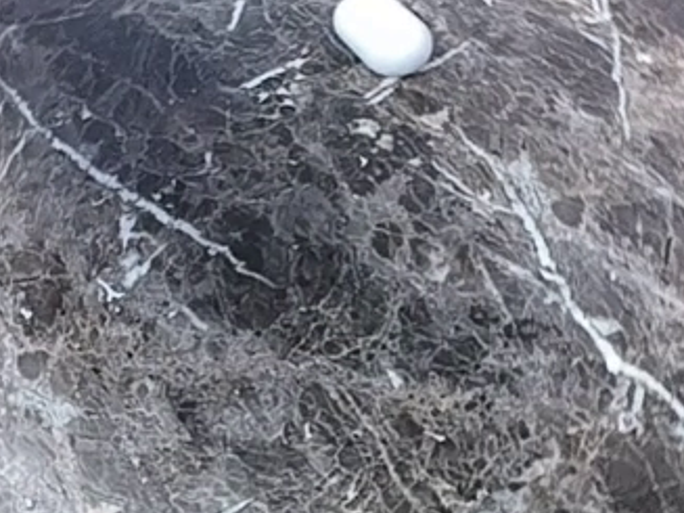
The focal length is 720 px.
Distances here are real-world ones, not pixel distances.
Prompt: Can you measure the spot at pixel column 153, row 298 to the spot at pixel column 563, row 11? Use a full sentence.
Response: The spot at pixel column 563, row 11 lies at a distance from the spot at pixel column 153, row 298 of about 27.8 centimetres.

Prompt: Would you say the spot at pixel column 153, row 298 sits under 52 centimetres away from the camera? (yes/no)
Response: yes

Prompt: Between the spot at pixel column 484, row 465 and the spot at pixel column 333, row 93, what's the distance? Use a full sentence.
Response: The distance from the spot at pixel column 484, row 465 to the spot at pixel column 333, row 93 is 21.2 centimetres.

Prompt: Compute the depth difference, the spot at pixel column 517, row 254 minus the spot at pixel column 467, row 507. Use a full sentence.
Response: The offset in depth of the spot at pixel column 517, row 254 relative to the spot at pixel column 467, row 507 is 5.5 centimetres.

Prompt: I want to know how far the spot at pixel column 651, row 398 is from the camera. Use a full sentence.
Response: Seen from the camera, the spot at pixel column 651, row 398 lies at a depth of 26.4 centimetres.

